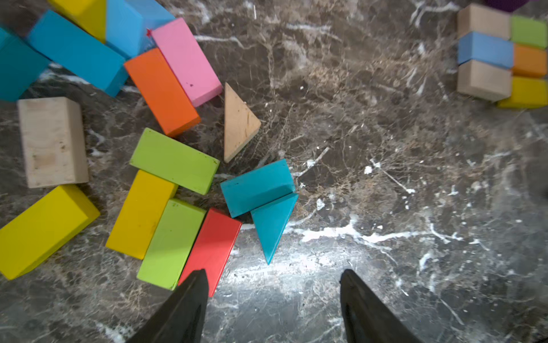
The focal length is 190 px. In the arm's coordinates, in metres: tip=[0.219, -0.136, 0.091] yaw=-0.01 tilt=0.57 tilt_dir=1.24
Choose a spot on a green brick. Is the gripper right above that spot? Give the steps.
Green brick: pixel (162, 156)
Where the gripper would land: (253, 236)
Gap right in the picture ≈ -0.074 m
Gap up in the picture ≈ 0.065 m
Picture right, in the arm's axes = (cos(yaw), sin(yaw)) = (cos(-0.01), sin(-0.01)) = (1.000, -0.010)
Picture up, in the arm's axes = (-sin(yaw), cos(yaw)) = (0.010, 1.000)
Move = gap right * picture right + gap up * picture up = -0.074 * (1.000, -0.010) + 0.065 * (0.010, 1.000) = (-0.073, 0.066) m
New position = tip + move = (0.219, -0.136) + (-0.073, 0.066) = (0.146, -0.070) m
Length of the move = sqrt((-0.073)^2 + 0.066^2) = 0.098 m
Lined up (within 0.02 m)? 0.098 >= 0.02, so no
